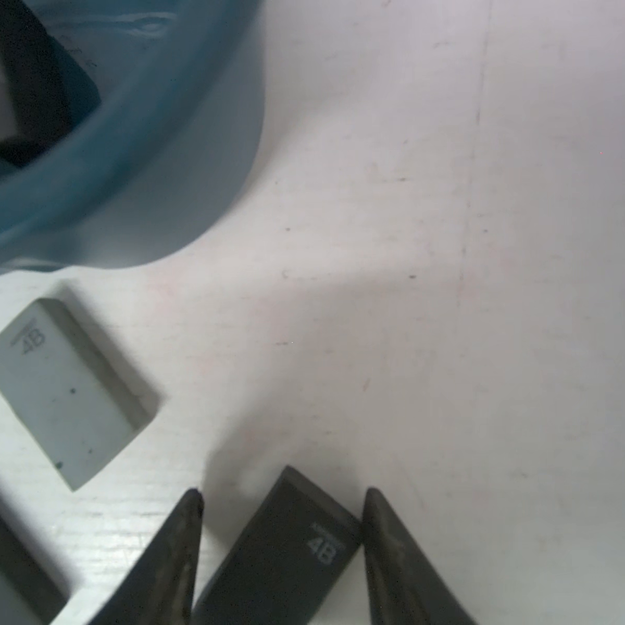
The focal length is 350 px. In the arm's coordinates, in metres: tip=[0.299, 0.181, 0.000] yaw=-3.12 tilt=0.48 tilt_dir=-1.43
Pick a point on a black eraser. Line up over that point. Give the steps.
Black eraser: pixel (294, 548)
Going straight down, the gripper lands at: (277, 510)
Offset right in the picture ≈ 0.005 m
Offset up in the picture ≈ -0.002 m
Picture right, in the arm's axes = (cos(yaw), sin(yaw)) = (cos(-3.12), sin(-3.12)) = (-1.000, -0.022)
Picture up, in the arm's axes = (-sin(yaw), cos(yaw)) = (0.022, -1.000)
Move = offset right × picture right + offset up × picture up = 0.005 × (-1.000, -0.022) + (-0.002) × (0.022, -1.000) = (-0.005, 0.002) m
Goal = tip + move = (0.299, 0.181) + (-0.005, 0.002) = (0.294, 0.183) m
Length of the move = √((-0.005)² + 0.002²) = 0.005 m
Lined up before moving (within 0.02 m)? 0.005 < 0.02, so yes
